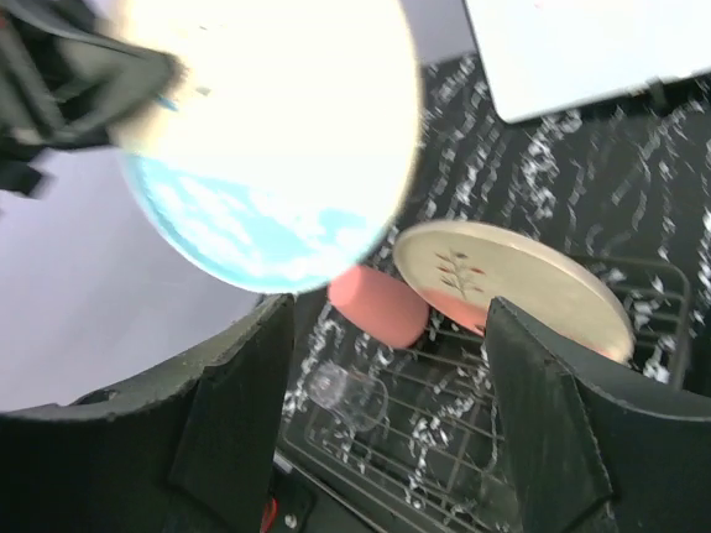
1. fingertips to the cream plate at (458, 264), forward component along the tool axis only?
About 163 mm along the axis.
2. Is the dish rack at (428, 471) to the gripper's left or to its right?
The dish rack at (428, 471)? right.
3. Side of the cream plate at (458, 264) with respect to the end effector: left or right?
Looks like right.
4. Sideways adjustment for the pink cup at (381, 304)?
Roughly 8 mm to the left.
5. Estimate the distance from the camera to the pink cup at (381, 304).
About 543 mm.
